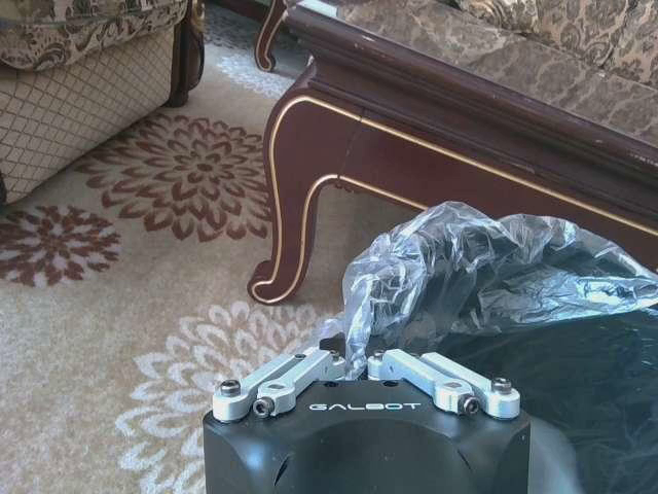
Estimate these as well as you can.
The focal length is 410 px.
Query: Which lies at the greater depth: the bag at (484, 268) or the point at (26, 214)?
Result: point at (26, 214)
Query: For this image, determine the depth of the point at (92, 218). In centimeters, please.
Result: 79.4
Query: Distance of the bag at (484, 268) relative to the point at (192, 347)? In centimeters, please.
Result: 54.6
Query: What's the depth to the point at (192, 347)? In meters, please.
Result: 0.659
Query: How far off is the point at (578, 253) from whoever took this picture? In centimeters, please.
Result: 24.1
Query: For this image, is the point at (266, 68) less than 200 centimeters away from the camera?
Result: Yes.
